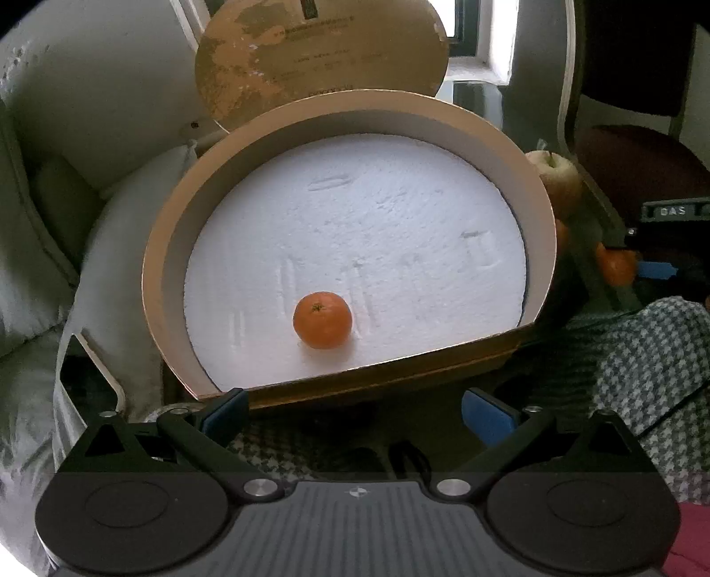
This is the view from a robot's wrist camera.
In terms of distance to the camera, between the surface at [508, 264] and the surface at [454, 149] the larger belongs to the surface at [454, 149].
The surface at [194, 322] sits 29.2 centimetres from the camera.
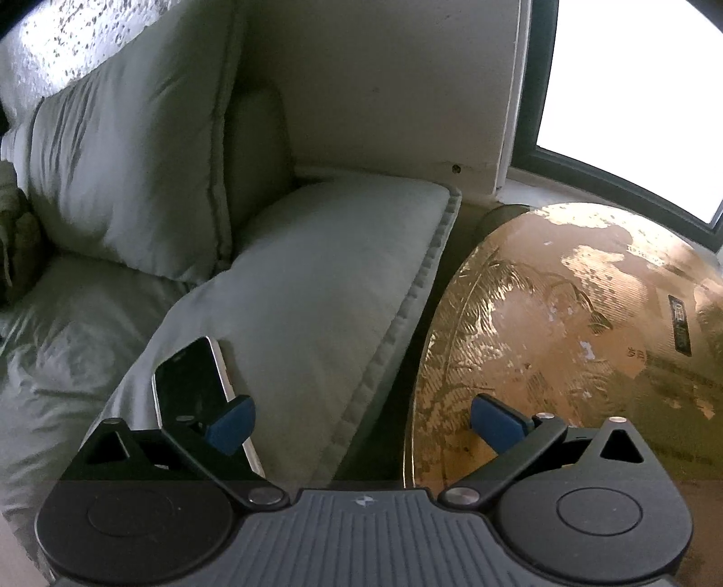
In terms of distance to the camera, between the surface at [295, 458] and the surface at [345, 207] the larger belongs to the surface at [345, 207].
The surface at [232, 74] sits 31.1 centimetres from the camera.
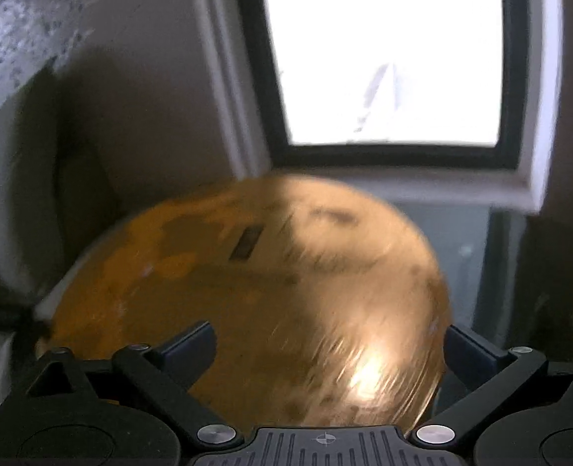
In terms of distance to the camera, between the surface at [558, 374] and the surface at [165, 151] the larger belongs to the surface at [165, 151].
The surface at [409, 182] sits 62.7 centimetres from the camera.
